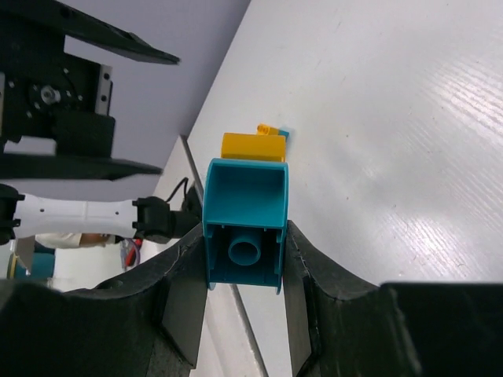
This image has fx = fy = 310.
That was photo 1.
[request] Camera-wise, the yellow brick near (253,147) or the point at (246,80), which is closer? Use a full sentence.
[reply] Looking at the yellow brick near (253,147) and the point at (246,80), what sits nearer the lens is the yellow brick near (253,147).
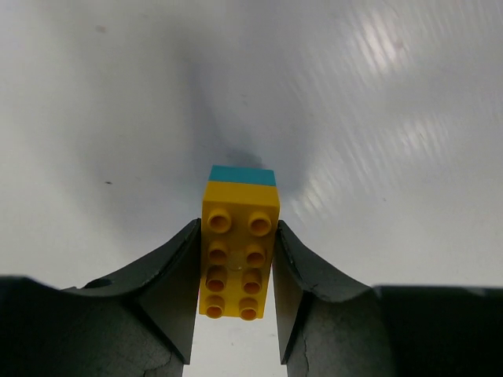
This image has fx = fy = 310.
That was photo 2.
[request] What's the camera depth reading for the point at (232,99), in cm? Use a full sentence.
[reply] Looking through the camera, the point at (232,99) is about 15.3 centimetres away.
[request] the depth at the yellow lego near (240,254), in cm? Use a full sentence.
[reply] Measured from the camera, the yellow lego near (240,254) is 13.3 centimetres away.
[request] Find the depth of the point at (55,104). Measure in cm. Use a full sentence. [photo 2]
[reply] The point at (55,104) is at a depth of 15.9 centimetres.
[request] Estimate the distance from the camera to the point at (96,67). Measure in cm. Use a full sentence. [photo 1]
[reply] The point at (96,67) appears at a camera distance of 27.0 centimetres.
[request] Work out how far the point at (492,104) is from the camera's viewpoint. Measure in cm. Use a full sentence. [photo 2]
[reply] Measured from the camera, the point at (492,104) is 14.6 centimetres away.
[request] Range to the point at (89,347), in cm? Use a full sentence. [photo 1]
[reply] From where the picture was taken, the point at (89,347) is about 4.7 centimetres away.
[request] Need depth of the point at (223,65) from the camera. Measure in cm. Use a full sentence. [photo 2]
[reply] The range from the camera to the point at (223,65) is 14.7 centimetres.
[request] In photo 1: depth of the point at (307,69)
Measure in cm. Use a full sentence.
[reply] From where the picture was taken, the point at (307,69) is about 47.7 centimetres away.
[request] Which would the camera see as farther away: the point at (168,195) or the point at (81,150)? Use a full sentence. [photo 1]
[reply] When the point at (168,195) and the point at (81,150) are compared by camera distance, the farther is the point at (168,195).
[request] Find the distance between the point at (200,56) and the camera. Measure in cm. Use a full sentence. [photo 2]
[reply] From the lens, the point at (200,56) is about 14.6 centimetres away.
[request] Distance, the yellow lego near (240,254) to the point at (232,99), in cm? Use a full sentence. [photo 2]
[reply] The estimated distance from the point at (232,99) to the yellow lego near (240,254) is 7.6 centimetres.
